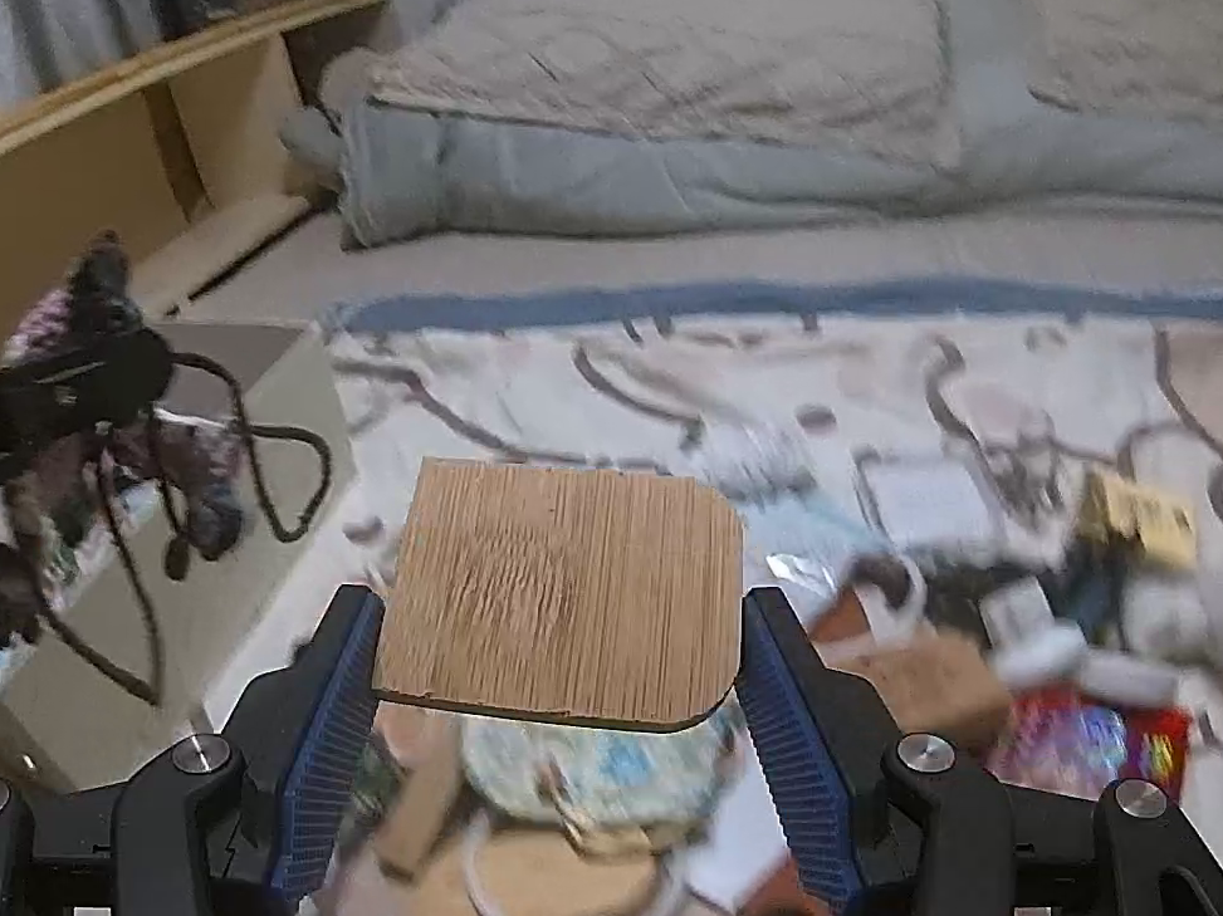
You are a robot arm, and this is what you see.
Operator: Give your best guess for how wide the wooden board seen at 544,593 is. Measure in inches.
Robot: 2.1 inches
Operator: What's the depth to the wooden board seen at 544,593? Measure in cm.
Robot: 11.3 centimetres
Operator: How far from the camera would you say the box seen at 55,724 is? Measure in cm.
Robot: 26.2 centimetres
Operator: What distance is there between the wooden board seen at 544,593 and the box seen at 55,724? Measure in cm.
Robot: 28.3 centimetres
